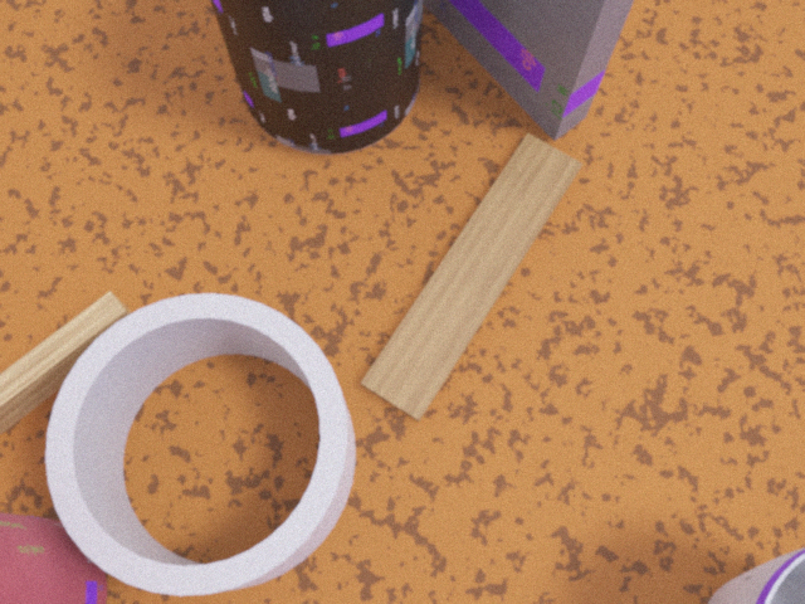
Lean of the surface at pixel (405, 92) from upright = 0 degrees
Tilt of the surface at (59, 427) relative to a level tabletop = 0 degrees
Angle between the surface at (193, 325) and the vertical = 0 degrees
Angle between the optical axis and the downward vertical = 17 degrees
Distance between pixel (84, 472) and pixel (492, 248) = 164 millimetres
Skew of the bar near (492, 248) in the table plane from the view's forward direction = 33 degrees
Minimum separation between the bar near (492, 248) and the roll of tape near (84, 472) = 8 millimetres
